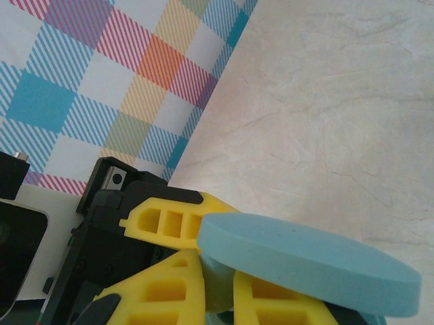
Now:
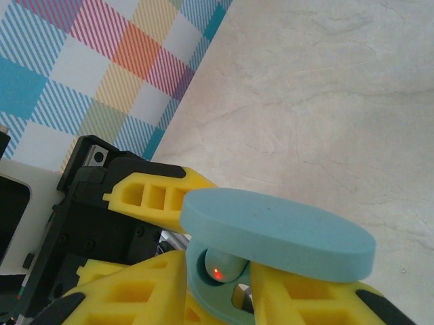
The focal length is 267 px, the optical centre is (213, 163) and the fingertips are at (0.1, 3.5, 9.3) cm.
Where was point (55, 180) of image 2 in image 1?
[75, 203]
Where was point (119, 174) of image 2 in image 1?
[136, 199]
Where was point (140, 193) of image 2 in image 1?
[157, 219]
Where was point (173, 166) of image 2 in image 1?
[190, 191]
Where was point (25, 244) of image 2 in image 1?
[44, 269]
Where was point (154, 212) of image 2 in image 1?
[171, 239]
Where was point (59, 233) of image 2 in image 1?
[77, 258]
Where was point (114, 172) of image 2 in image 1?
[131, 197]
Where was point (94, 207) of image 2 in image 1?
[111, 233]
